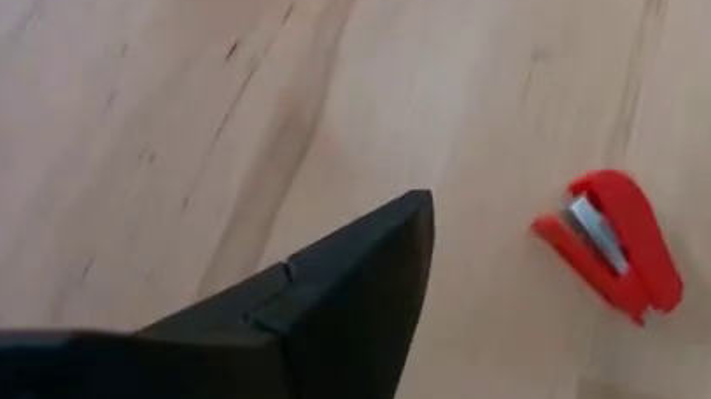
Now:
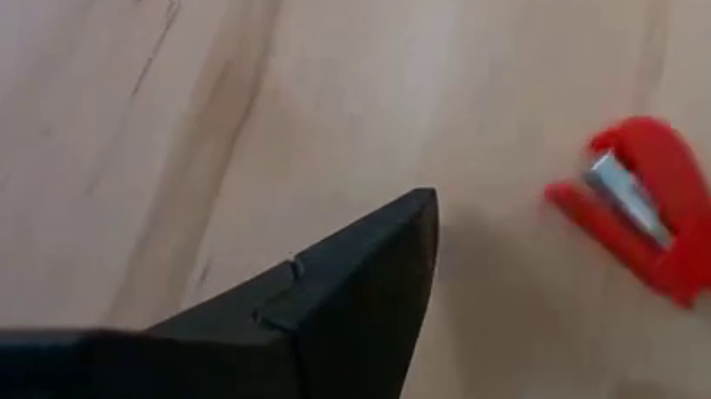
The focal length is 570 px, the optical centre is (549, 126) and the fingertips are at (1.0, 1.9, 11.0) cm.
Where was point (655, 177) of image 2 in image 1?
[619, 218]
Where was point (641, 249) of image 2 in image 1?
[604, 274]
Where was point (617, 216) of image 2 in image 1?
[586, 245]
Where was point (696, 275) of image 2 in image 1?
[645, 297]
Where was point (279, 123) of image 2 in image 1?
[329, 159]
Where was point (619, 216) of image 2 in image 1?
[588, 246]
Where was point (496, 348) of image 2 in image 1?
[481, 349]
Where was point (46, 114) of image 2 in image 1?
[149, 144]
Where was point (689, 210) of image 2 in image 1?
[643, 245]
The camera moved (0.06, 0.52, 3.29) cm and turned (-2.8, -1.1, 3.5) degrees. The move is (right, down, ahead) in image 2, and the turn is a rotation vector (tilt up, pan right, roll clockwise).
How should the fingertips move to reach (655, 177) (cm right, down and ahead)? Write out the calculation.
Match in image 1: (619, 218)
Lens distortion: small
Without the rotation = (619, 218) rotated by (2.8, 1.1, -3.5) degrees = (634, 185)
Shift in x = 634 - 655 = -21 px
Pixels from centre = 634 - 549 = 85 px
Depth = (focal length × move right - pixels from centre × move ahead) / shift = (570 × 0.06 - 85 × 3.29) / (-21) = (34.2 - 279.65) / (-21) = -245.45 / (-21) = 11.7 cm
Right of the camera = (x - centre x) × depth / focal length = (655 - 549) × 11.7 / 570 = 2.2 cm
Down from the camera = (y - centre y) × depth / focal length = (177 - 126) × 11.7 / 570 = 1.0 cm
Offset = (right, down, depth) - fingertips = (2.2, 1.0, 11.7) - (1.0, 1.9, 11.0) = (1.2, -0.9, 0.7) cm
Would the fingertips close on that exact spot? maybe
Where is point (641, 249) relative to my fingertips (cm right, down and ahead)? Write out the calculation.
Match in image 1: (604, 274)
Lens distortion: small
Without the rotation = (604, 274) rotated by (2.8, 1.1, -3.5) degrees = (622, 241)
Shift in x = 622 - 641 = -19 px
Pixels from centre = 622 - 549 = 73 px
Depth = (focal length × move right - pixels from centre × move ahead) / shift = (570 × 0.06 - 73 × 3.29) / (-19) = (34.2 - 240.17) / (-19) = -205.97 / (-19) = 10.8 cm
Right of the camera = (x - centre x) × depth / focal length = (641 - 549) × 10.8 / 570 = 1.7 cm
Down from the camera = (y - centre y) × depth / focal length = (249 - 126) × 10.8 / 570 = 2.3 cm
Offset = (right, down, depth) - fingertips = (1.7, 2.3, 10.8) - (1.0, 1.9, 11.0) = (0.7, 0.4, -0.2) cm
Would the fingertips close on that exact spot? yes
